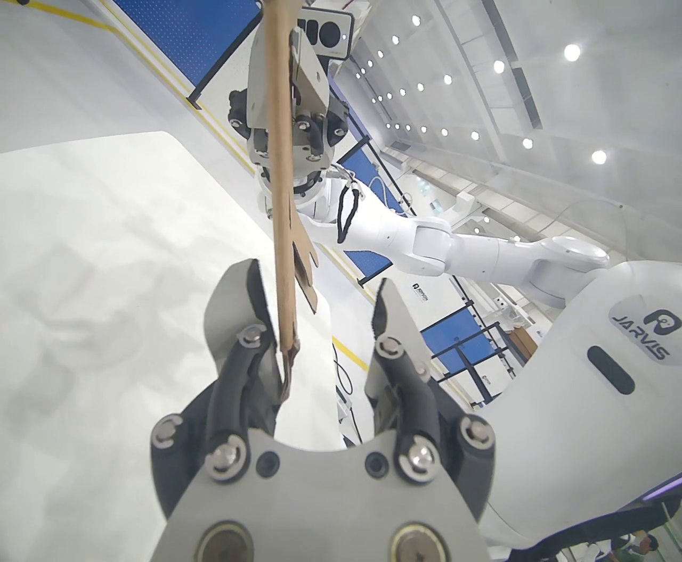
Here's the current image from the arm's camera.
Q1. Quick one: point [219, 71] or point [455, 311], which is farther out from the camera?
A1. point [455, 311]

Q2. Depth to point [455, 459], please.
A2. around 0.06 m

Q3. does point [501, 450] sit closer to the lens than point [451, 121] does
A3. yep

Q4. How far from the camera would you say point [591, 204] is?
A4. around 3.29 m

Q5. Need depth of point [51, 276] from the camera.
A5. around 0.22 m

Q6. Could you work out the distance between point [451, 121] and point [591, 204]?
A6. around 3.07 m

